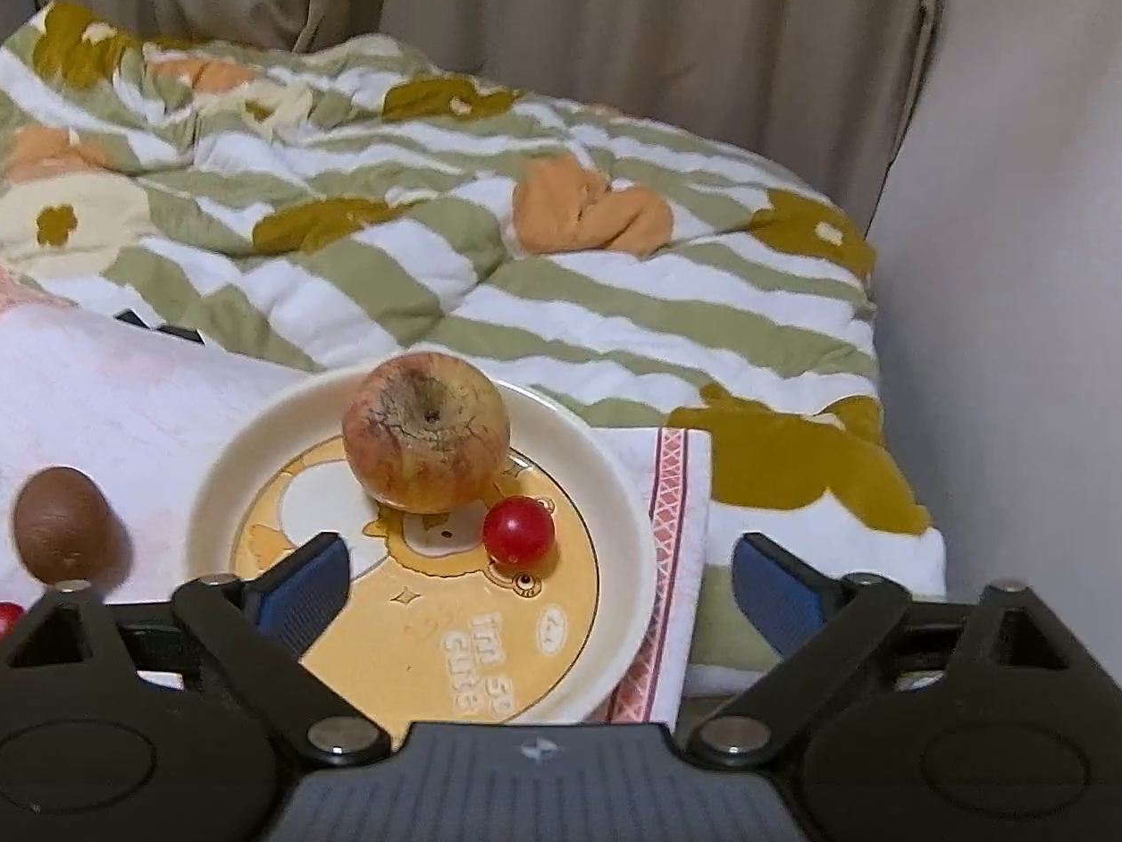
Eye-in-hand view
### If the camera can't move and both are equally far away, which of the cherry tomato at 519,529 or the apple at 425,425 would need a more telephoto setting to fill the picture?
The cherry tomato.

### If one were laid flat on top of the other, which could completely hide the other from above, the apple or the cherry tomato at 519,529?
The apple.

